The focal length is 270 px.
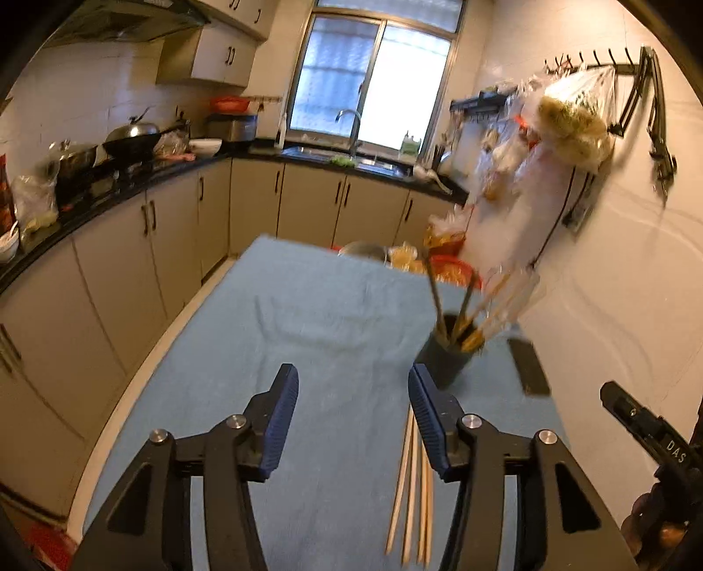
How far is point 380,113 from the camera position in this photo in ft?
5.531

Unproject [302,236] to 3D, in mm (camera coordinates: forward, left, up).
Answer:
(1655, 307, 409)

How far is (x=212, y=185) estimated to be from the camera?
1.255 m

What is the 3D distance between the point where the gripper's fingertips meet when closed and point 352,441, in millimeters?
221

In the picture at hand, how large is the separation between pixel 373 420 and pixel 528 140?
0.936m

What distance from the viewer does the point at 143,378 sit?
36.71 inches

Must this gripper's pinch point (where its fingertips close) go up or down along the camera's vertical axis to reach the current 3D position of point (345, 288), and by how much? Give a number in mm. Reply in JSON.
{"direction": "up", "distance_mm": 61}

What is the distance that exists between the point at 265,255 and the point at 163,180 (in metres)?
0.762

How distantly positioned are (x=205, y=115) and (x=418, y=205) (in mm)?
1689

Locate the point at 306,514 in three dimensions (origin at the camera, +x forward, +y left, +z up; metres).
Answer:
(0.216, 0.046, -0.224)

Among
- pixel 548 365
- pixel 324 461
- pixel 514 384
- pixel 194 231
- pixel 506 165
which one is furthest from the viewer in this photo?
pixel 194 231

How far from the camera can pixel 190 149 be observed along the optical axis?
42.93 inches

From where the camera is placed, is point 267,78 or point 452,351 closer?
point 452,351

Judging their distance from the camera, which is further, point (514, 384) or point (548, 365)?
point (548, 365)

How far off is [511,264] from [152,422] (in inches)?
42.83

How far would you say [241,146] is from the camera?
1394 millimetres

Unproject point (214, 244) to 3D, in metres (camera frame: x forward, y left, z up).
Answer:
(1.513, 0.859, 0.357)

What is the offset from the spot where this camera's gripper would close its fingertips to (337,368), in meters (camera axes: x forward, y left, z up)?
(0.259, 0.020, -0.063)

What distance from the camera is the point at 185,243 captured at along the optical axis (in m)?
1.185

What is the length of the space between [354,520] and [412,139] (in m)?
2.115

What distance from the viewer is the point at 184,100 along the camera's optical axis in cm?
117.5

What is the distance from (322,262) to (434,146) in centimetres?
164.7

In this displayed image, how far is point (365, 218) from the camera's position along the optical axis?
5.068ft

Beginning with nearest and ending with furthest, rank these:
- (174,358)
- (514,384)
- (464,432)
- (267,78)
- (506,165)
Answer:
(464,432), (174,358), (514,384), (506,165), (267,78)

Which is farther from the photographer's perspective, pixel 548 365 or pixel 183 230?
pixel 183 230

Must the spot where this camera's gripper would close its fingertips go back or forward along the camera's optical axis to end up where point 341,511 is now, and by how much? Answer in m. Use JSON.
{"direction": "forward", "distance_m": 0.096}

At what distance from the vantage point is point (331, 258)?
0.637 metres
